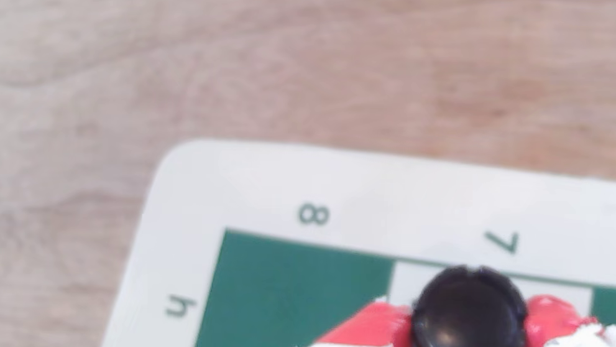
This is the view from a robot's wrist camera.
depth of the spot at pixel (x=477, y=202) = 0.15 metres
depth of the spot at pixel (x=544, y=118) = 0.15 metres
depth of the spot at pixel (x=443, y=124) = 0.16 metres
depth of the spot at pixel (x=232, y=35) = 0.18 metres
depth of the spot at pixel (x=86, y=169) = 0.18 metres
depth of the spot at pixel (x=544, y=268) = 0.14 metres
